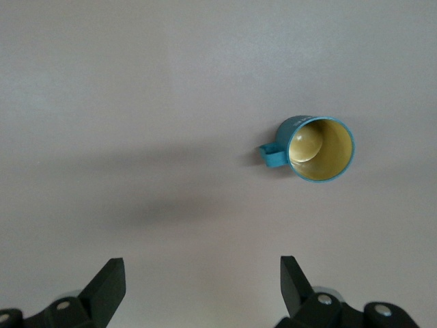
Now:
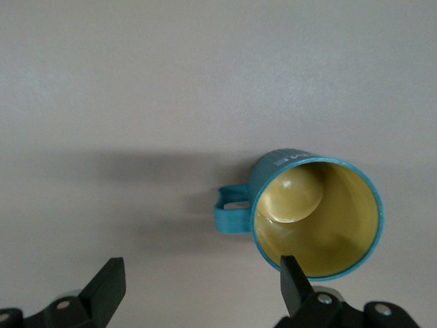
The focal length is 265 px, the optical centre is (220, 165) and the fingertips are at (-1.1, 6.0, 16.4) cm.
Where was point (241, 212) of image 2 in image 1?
[281, 153]
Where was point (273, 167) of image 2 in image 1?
[292, 128]
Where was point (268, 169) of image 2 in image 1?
[289, 129]
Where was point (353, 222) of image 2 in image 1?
[341, 151]
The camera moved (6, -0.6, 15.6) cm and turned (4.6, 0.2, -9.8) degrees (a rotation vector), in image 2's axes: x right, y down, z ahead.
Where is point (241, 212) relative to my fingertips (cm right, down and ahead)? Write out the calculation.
Same point in image 1: (281, 153)
Lens distortion: small
With the camera's turn undone = (281, 153) rotated by (-4.6, -0.2, 9.8) degrees = (279, 185)
Parallax in x = 279 - 241 = 38 px
Pixels from centre = 279 - 220 = 59 px
Depth = (focal length * move right - pixels from centre * move ahead) / parallax = (265 * 6 - 59 * 15.6) / 38 = (1590 - 920.4) / 38 = 669.6 / 38 = 17.6 cm
Right of the camera = (x - centre x) * depth / focal length = (241 - 220) * 17.6 / 265 = 1.4 cm
Down from the camera = (y - centre y) * depth / focal length = (212 - 165) * 17.6 / 265 = 3.1 cm
From the fingertips = (right, down, depth) - fingertips = (1.4, 3.1, 17.6) - (-1.1, 6.0, 16.4) = (2.5, -2.9, 1.2) cm
Between the fingers? no
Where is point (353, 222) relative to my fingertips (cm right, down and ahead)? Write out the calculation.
Same point in image 1: (341, 151)
Lens distortion: small
With the camera's turn undone = (341, 151) rotated by (-4.6, -0.2, 9.8) degrees = (339, 193)
Parallax in y = 193 - 222 = -29 px
Pixels from centre = 193 - 165 = 28 px
Depth = (focal length * move down - pixels from centre * move ahead) / parallax = (265 * (-0.6) - 28 * 15.6) / (-29) = (-159 - 436.8) / (-29) = -595.8 / (-29) = 20.5 cm
Right of the camera ≈ 10.4 cm
Down from the camera ≈ 4.5 cm
From the fingertips = (right, down, depth) - fingertips = (10.4, 4.5, 20.5) - (-1.1, 6.0, 16.4) = (11.5, -1.5, 4.1) cm
Between the fingers? no
